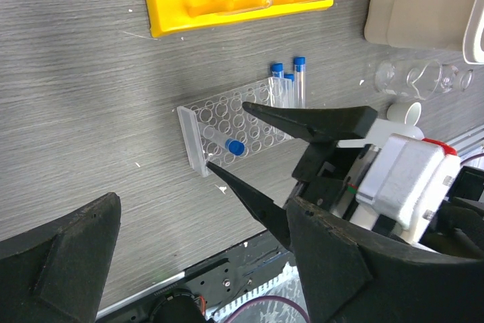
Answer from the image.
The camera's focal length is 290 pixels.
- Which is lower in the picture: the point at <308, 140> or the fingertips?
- The fingertips are lower in the picture.
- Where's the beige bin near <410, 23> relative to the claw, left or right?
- Going by the photo, right.
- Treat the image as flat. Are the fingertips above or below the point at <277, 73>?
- The fingertips appear below the point at <277, 73> in the image.
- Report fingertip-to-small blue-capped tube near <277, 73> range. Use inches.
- Something like 10.1 inches.
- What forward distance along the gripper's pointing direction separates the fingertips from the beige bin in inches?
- Roughly 10.7 inches ahead of the tips.
